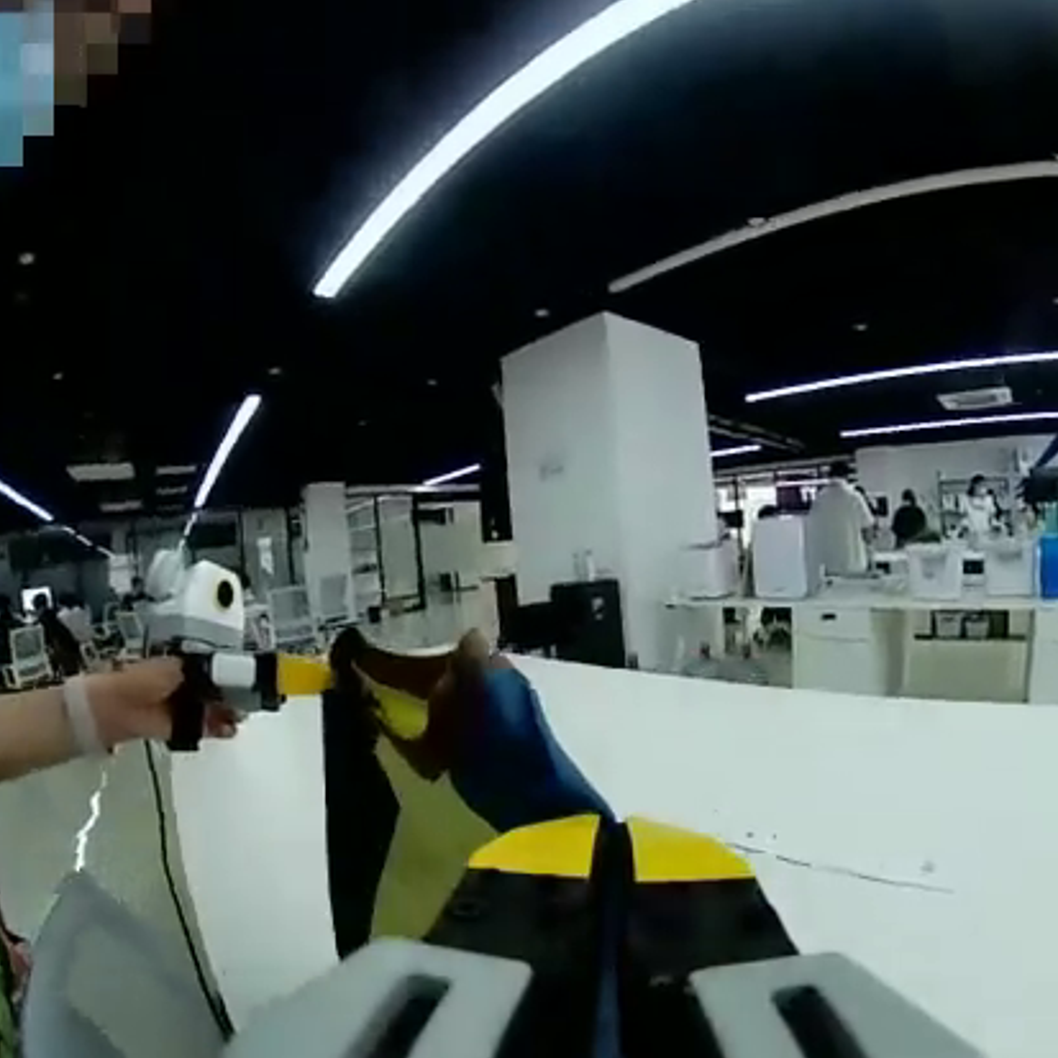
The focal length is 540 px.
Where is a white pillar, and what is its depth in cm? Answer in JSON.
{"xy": [610, 488], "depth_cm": 310.8}
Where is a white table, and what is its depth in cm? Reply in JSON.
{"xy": [1008, 769], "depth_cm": 58.1}
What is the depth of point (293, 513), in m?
5.463
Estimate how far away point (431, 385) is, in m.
4.225
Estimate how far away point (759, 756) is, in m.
0.806
